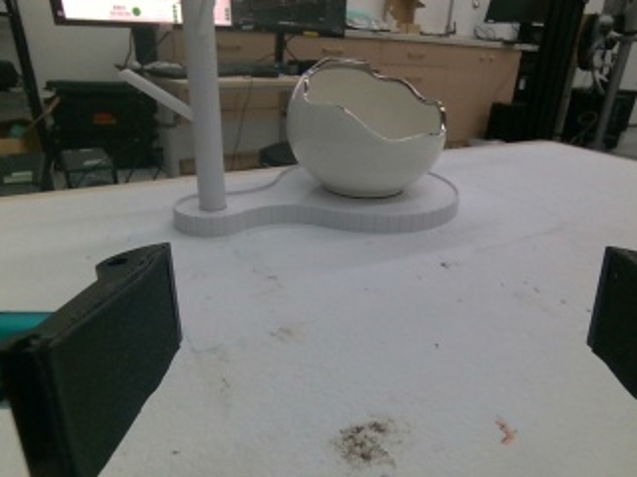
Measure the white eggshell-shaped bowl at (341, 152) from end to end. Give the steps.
Actual size: about 12.5 cm
Edge pixels: (291, 97), (429, 166)
Size in pixels = sqrt((429 - 291)^2 + (166 - 97)^2) = 154 px
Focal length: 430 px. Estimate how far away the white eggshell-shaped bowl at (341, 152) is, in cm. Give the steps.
Distance = focal length * actual size / size in pixels = 430 * 12.5 / 154 = 34.9 cm
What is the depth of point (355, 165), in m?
0.330
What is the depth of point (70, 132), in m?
2.343
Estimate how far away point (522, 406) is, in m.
0.179
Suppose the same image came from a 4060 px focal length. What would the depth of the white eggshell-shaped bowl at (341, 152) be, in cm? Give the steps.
Distance = focal length * actual size / size in pixels = 4060 * 12.5 / 154 = 329.5 cm
